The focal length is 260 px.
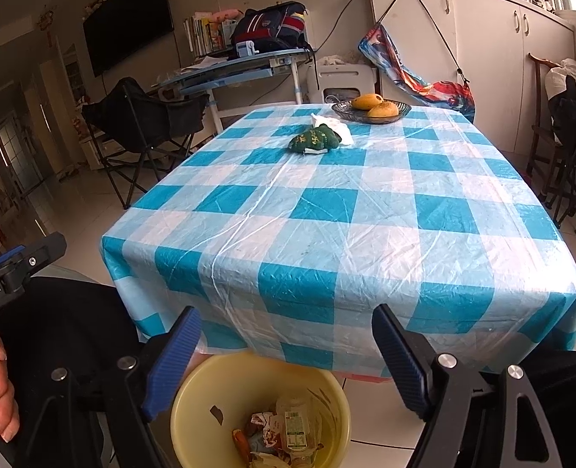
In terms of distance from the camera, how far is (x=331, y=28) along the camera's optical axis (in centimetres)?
112.7

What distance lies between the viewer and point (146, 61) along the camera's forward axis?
156.8 cm

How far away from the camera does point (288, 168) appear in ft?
1.00

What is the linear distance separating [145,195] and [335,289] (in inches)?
11.30

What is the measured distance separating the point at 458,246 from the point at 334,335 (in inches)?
4.78

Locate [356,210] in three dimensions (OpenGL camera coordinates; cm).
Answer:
(5.9, 2.0, -21.9)

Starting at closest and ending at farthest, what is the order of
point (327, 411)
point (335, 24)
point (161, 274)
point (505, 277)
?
point (505, 277) → point (161, 274) → point (327, 411) → point (335, 24)

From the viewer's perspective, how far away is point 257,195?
0.27m

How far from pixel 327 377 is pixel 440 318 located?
6.52 inches

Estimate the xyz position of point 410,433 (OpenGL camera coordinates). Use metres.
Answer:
(0.236, -0.378, -0.346)

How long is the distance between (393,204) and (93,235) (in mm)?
1503

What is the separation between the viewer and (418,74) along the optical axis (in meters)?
0.97

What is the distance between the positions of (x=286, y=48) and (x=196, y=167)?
0.97m

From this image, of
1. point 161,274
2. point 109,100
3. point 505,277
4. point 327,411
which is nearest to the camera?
point 505,277

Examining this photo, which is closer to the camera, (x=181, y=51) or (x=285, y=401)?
(x=285, y=401)

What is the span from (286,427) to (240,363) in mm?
134

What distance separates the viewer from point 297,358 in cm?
25.2

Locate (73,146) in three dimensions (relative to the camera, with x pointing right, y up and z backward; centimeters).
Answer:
(-298.5, 126.4, -257.5)

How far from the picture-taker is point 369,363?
0.22 m

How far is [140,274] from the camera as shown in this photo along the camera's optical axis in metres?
0.24

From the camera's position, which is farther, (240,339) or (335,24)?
(335,24)

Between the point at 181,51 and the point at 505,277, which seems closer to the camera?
the point at 505,277

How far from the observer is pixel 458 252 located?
159mm
